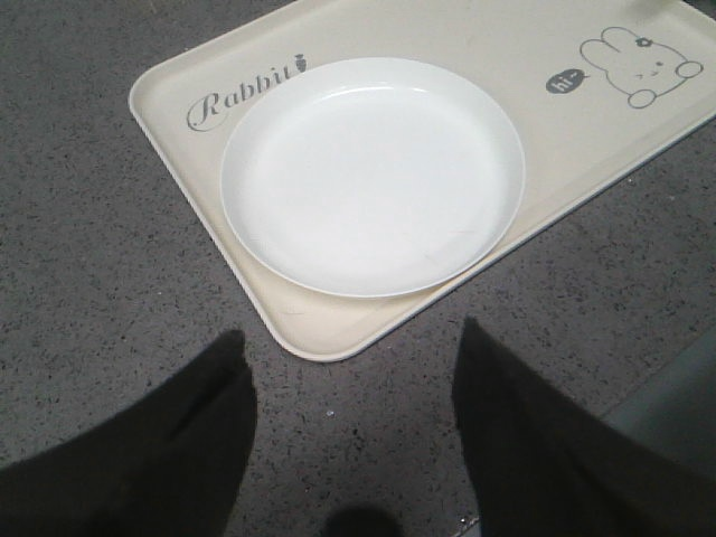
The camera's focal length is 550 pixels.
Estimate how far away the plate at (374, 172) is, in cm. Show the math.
Actual size ≈ 18.2 cm
Edges: (222, 177), (524, 177)
Size in the image = 524 - 222 = 302 px
Distance = focal length × actual size / size in the image = 550 × 18.2 / 302 = 33.1 cm
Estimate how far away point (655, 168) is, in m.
0.344
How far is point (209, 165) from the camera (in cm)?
36.7
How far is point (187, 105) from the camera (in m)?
0.399
